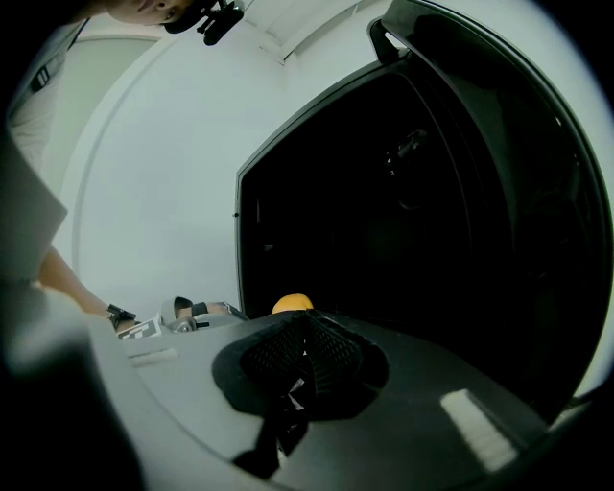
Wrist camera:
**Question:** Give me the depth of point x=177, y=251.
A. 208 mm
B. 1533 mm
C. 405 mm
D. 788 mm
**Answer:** C.

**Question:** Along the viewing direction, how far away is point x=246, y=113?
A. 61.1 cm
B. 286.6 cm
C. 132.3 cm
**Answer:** A.

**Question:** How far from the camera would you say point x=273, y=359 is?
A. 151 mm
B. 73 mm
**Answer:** B.

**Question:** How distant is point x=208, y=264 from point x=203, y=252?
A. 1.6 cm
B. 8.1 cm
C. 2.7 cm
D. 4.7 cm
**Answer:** D.

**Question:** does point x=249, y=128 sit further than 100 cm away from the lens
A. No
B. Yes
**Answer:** A.

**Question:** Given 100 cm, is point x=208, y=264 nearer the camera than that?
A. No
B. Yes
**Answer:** B.

